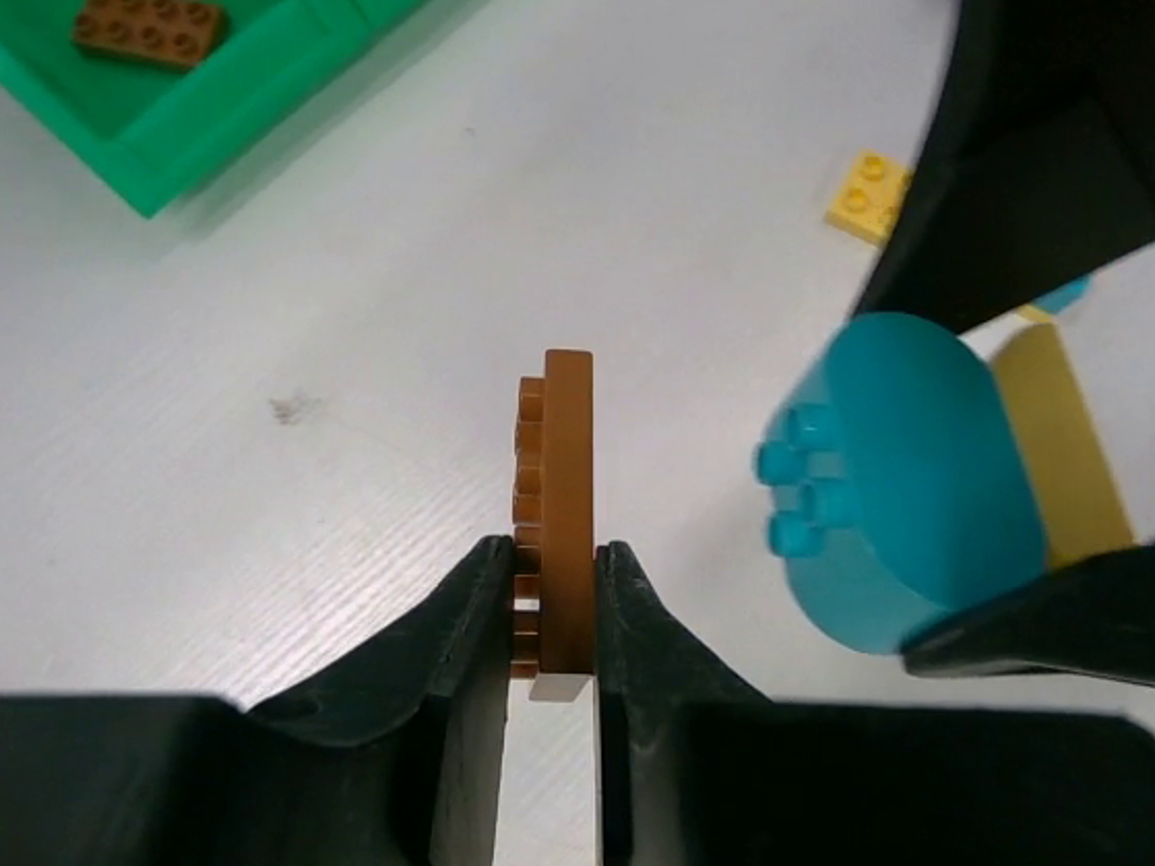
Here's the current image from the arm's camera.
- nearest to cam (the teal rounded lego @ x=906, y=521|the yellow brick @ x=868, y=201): teal rounded lego
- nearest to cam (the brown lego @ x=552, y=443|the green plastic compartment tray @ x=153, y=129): brown lego
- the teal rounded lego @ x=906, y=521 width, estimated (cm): 5
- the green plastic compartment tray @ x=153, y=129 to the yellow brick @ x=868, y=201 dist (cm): 28
